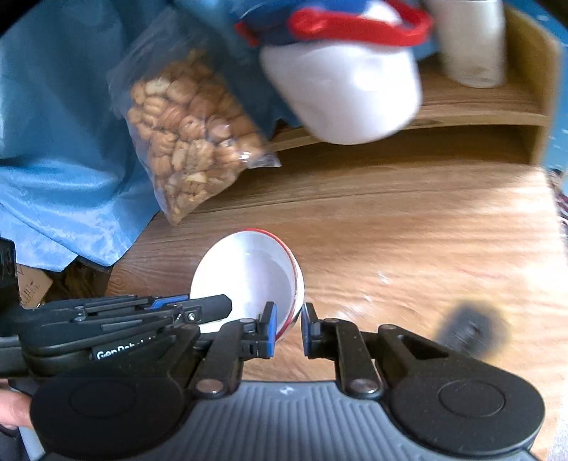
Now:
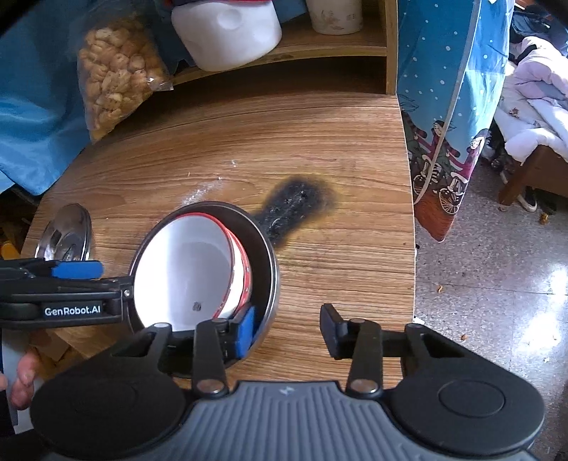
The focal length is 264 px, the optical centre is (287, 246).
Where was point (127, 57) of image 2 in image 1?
[203, 122]
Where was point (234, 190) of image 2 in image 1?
[391, 319]
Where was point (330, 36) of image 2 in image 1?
[476, 90]
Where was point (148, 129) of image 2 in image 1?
[242, 201]
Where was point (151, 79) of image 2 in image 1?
[246, 153]
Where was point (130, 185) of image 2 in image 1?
hidden
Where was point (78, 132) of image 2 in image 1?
[147, 196]
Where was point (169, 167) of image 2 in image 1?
hidden
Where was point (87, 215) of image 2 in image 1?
hidden
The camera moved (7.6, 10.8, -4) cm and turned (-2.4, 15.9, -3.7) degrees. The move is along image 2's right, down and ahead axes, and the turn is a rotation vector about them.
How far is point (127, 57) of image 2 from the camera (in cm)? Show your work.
Same point in image 1: (203, 122)
Lens distortion: too large to triangulate
Depth ≈ 22.1 cm
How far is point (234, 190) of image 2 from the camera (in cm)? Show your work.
Same point in image 1: (391, 319)
Lens distortion: too large to triangulate
Depth ≈ 25.2 cm
